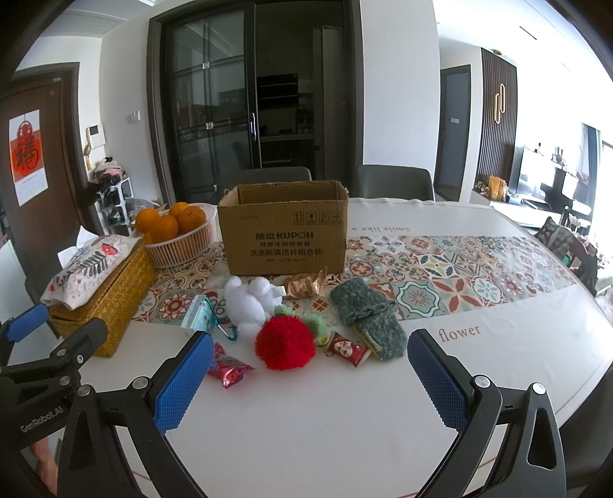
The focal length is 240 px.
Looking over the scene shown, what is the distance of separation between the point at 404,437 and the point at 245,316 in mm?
270

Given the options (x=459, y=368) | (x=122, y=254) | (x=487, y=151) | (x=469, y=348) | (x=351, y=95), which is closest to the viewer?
(x=459, y=368)

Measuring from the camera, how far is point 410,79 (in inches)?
45.41

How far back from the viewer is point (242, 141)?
1.512m

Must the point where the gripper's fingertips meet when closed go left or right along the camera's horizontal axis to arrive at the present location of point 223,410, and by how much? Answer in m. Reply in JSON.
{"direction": "left", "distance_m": 0.110}

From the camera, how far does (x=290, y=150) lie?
257.4 centimetres

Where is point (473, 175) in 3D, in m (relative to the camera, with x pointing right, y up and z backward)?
(2.056, 1.109, -2.294)

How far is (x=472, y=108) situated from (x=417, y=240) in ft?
9.488

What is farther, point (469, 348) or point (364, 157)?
point (364, 157)

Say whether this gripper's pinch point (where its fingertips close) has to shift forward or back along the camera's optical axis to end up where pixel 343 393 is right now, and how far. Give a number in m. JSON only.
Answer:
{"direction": "forward", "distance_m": 0.137}

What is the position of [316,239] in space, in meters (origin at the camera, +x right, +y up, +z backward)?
(0.011, 0.043, -0.420)

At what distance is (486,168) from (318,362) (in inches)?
124.89

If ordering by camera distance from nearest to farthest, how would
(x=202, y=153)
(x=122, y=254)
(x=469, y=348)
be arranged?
(x=469, y=348), (x=122, y=254), (x=202, y=153)

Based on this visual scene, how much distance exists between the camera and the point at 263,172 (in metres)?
0.828

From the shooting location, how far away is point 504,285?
40.9cm

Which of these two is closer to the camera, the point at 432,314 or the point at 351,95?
the point at 432,314

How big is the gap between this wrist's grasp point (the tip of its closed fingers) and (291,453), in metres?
0.192

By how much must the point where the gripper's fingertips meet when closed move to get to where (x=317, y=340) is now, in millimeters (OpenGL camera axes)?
(9, -63, -167)

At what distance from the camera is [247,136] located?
1.491m

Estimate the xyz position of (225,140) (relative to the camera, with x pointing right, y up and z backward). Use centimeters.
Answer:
(-62.3, 91.1, -149.9)

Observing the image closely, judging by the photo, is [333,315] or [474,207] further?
[474,207]

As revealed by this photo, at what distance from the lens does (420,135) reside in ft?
4.574

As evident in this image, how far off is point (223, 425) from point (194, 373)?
21.7 cm

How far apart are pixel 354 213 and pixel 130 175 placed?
6.192 ft

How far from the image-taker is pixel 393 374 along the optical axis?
0.283 meters

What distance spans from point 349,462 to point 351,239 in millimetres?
489

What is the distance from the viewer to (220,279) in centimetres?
46.8
